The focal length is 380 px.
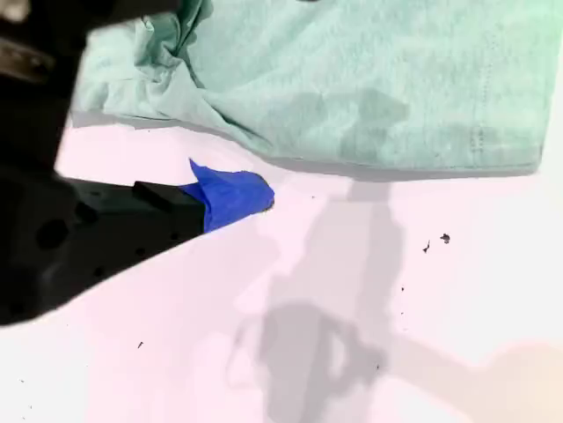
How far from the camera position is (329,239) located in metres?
0.167

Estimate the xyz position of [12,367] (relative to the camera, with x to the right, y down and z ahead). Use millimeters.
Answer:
(-200, 125, 271)

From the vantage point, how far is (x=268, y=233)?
0.184m

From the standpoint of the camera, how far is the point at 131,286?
0.226m

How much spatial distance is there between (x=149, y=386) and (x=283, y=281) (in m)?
0.099

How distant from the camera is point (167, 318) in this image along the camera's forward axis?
204mm

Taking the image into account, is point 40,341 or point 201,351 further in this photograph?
point 40,341

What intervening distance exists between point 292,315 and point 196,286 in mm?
60

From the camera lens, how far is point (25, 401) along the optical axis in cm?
25.4

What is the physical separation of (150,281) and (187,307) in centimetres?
3.4

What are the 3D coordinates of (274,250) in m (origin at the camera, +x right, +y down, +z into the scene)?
(-0.013, 0.025, 0.180)

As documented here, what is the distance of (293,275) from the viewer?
0.171m

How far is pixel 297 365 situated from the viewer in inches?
6.34

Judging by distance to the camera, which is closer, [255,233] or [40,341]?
[255,233]

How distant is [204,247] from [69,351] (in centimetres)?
12.4

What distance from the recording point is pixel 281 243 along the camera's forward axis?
179 mm

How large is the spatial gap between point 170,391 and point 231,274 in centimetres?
7.1

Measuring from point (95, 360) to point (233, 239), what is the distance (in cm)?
12.2

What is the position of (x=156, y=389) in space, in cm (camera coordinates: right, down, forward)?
(-7.4, 10.4, 19.7)

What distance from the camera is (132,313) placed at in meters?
0.220
